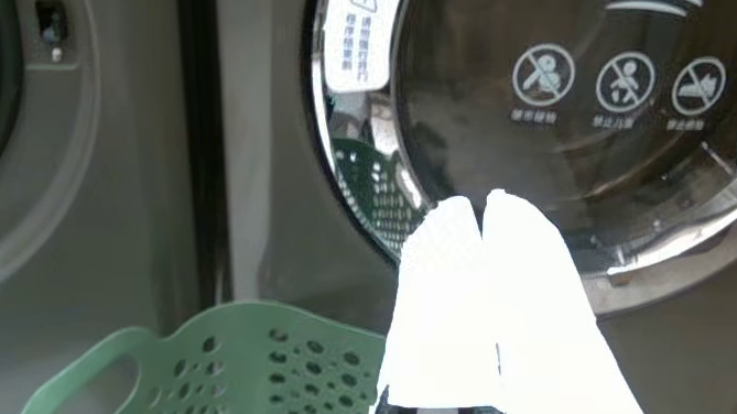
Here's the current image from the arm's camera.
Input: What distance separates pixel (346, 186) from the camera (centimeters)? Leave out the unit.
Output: 63.5
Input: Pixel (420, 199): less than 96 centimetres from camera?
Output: yep
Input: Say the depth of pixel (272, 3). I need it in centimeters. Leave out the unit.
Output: 55.4
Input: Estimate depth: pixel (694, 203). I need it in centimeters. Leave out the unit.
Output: 69.1
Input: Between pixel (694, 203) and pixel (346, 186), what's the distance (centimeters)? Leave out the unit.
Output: 34.7
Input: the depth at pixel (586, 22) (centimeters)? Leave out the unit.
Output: 58.1
